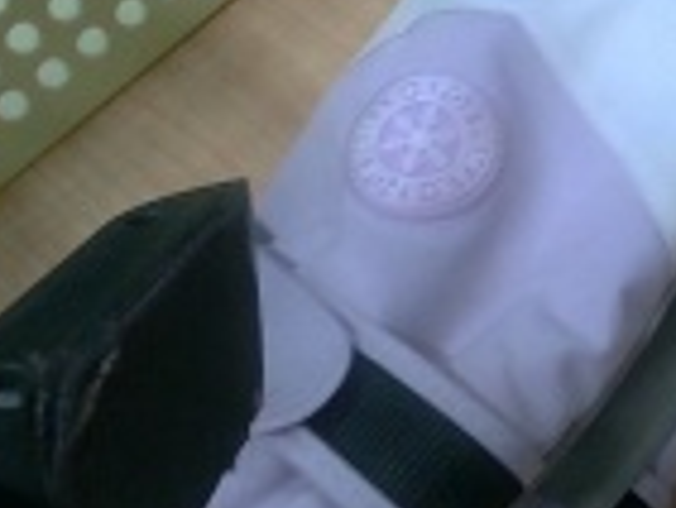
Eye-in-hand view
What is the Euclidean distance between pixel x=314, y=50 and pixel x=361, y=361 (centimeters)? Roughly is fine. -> 18
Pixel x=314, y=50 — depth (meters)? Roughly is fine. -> 0.33
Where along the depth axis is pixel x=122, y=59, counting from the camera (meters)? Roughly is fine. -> 0.34
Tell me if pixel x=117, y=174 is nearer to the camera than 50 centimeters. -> Yes.
